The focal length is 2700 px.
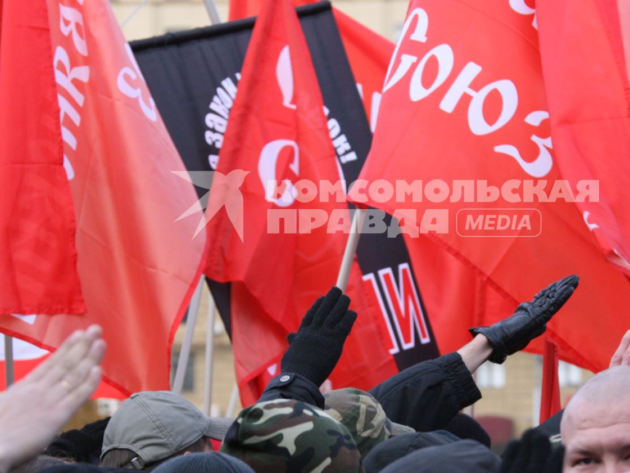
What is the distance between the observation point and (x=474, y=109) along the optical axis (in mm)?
11442

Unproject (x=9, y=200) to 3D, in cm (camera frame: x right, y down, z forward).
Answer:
(-131, -15, 1163)

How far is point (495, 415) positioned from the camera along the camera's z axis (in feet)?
239

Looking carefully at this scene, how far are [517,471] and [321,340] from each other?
2.84m

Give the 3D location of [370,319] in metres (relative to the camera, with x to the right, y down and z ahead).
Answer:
(0.26, 0.40, 12.92)

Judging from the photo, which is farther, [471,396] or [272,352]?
[272,352]

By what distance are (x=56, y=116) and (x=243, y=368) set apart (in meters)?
1.52

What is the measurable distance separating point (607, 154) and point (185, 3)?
214 ft

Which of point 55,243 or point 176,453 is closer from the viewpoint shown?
point 176,453

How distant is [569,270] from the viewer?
35.9 ft

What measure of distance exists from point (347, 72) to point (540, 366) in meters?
61.9

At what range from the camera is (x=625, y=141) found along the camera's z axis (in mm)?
11108

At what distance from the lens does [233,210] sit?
13193 mm

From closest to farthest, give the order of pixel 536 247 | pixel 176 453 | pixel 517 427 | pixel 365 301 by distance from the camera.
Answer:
pixel 176 453 < pixel 536 247 < pixel 365 301 < pixel 517 427

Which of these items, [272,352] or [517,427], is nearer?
[272,352]

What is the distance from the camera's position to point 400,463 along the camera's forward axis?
5.05 m

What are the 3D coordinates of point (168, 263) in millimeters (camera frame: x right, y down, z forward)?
(-679, 125, 12515)

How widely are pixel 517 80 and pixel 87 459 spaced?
3410 mm

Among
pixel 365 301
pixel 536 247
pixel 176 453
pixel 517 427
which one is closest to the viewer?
pixel 176 453

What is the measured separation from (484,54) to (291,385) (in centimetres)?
507

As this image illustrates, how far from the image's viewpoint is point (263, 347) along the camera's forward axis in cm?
1298

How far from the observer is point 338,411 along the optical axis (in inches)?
265

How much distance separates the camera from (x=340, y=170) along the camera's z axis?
1490cm
